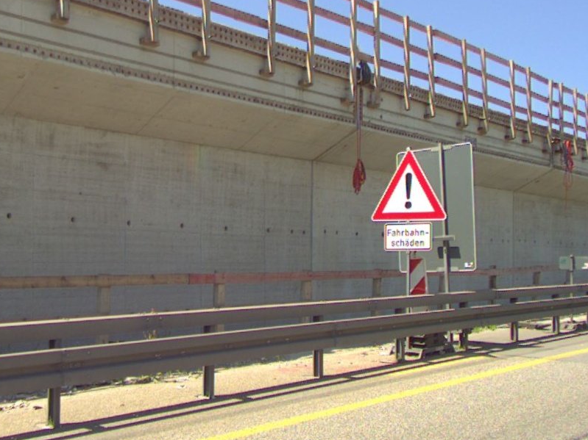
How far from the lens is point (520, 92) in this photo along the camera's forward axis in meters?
20.7

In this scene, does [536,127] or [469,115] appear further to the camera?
[536,127]

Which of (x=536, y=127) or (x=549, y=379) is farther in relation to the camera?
(x=536, y=127)

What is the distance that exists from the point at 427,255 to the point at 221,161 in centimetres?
380

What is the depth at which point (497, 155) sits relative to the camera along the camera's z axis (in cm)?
2010

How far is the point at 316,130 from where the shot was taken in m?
14.3

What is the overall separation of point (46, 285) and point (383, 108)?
918 centimetres

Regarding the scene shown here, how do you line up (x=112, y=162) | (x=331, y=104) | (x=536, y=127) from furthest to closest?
(x=536, y=127) > (x=331, y=104) > (x=112, y=162)

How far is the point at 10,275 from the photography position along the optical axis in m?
7.88

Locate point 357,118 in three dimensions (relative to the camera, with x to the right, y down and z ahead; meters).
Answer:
(1.14, -1.89, 14.90)

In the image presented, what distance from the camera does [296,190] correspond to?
14960 millimetres

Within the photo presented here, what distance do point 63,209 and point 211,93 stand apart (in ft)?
9.72

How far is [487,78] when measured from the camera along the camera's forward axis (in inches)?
759

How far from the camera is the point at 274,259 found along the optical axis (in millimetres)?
14304

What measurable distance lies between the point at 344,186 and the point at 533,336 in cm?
456

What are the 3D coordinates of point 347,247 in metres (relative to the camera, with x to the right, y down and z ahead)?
(1.08, 0.56, 16.32)

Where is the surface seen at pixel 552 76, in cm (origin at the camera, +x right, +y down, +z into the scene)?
(692, -381, 2275)

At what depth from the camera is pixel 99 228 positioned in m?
10.9

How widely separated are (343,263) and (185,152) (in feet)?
16.6

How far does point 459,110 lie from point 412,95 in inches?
97.9

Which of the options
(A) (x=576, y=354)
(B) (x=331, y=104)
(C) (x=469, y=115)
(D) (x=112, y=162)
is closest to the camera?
(D) (x=112, y=162)

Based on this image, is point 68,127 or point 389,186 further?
point 389,186

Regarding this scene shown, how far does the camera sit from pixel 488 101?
19.3 m
